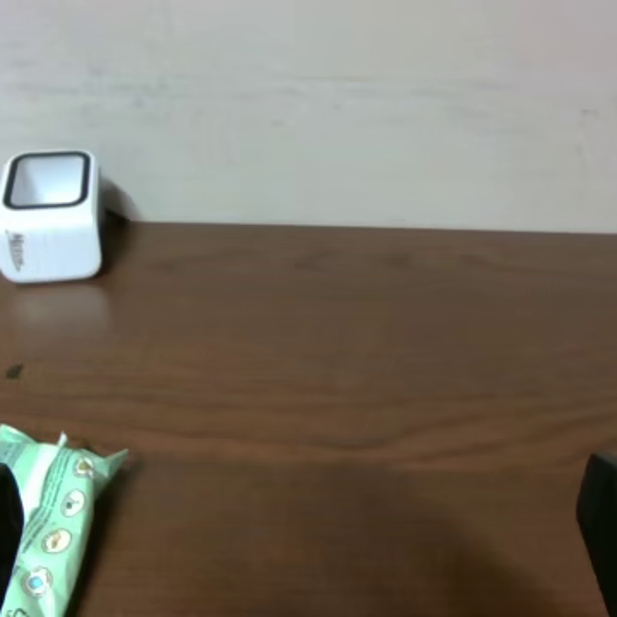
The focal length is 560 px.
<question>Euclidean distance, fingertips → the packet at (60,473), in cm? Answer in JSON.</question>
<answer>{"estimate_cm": 21.6}</answer>
